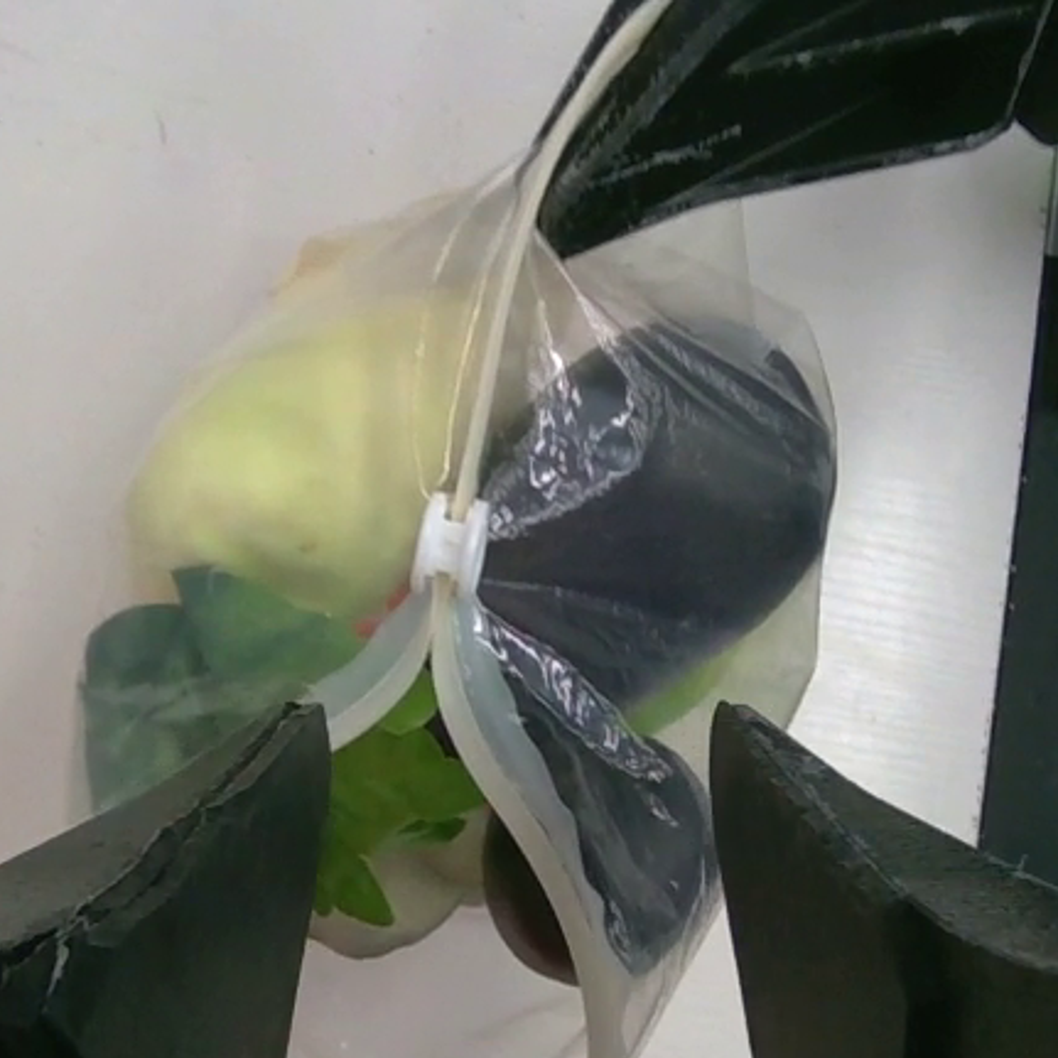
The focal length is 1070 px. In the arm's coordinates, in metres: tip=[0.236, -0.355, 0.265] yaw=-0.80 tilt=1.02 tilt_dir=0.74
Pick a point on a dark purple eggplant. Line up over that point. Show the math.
Dark purple eggplant: pixel (676, 492)
Going straight down, the gripper lands at: (516, 731)
Offset right in the picture: about 0.028 m
Offset up in the picture: about 0.041 m
Picture right, in the arm's axes = (cos(yaw), sin(yaw)) = (cos(-0.80), sin(-0.80)) = (0.697, -0.717)
Picture up, in the arm's axes = (-sin(yaw), cos(yaw)) = (0.717, 0.697)
Move = offset right * picture right + offset up * picture up = 0.028 * (0.697, -0.717) + 0.041 * (0.717, 0.697) = (0.049, 0.009) m
Goal = tip + move = (0.236, -0.355) + (0.049, 0.009) = (0.285, -0.346) m
Distance to move = sqrt(0.049^2 + 0.009^2) = 0.050 m
Lined up to begin with (within 0.02 m)? 0.050 >= 0.02, so no
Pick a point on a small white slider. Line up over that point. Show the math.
Small white slider: pixel (450, 541)
Going straight down, the gripper lands at: (516, 731)
Offset right in the picture: about -0.009 m
Offset up in the picture: about 0.027 m
Picture right, in the arm's axes = (cos(yaw), sin(yaw)) = (cos(-0.80), sin(-0.80)) = (0.697, -0.717)
Picture up, in the arm's axes = (-sin(yaw), cos(yaw)) = (0.717, 0.697)
Move = offset right * picture right + offset up * picture up = -0.009 * (0.697, -0.717) + 0.027 * (0.717, 0.697) = (0.013, 0.025) m
Goal = tip + move = (0.236, -0.355) + (0.013, 0.025) = (0.249, -0.330) m
Distance to move = sqrt(0.013^2 + 0.025^2) = 0.028 m
Lined up to begin with (within 0.02 m)? 0.028 >= 0.02, so no
